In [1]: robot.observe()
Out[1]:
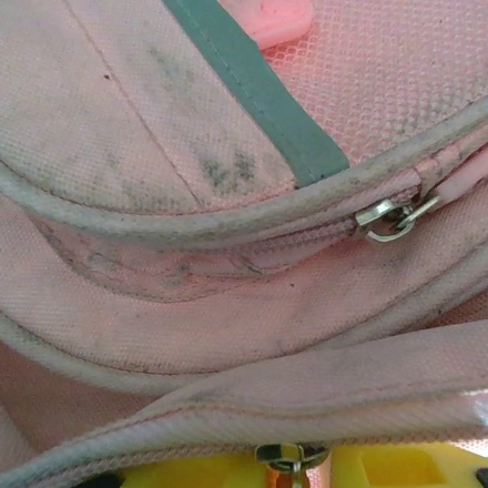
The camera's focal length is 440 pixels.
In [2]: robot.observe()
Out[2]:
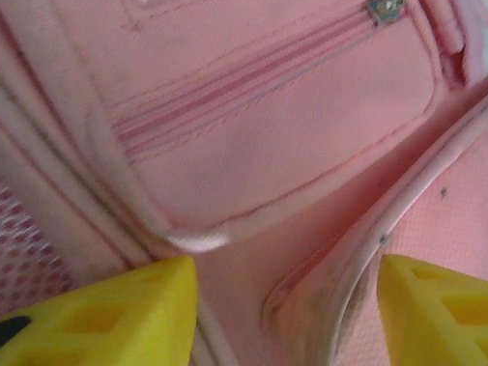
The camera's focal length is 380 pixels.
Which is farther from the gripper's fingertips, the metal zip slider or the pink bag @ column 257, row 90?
the metal zip slider

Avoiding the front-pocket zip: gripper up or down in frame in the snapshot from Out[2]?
down

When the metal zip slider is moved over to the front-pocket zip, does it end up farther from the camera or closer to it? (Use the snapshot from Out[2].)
closer

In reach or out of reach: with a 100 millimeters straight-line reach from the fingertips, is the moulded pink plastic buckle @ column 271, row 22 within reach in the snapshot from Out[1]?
yes

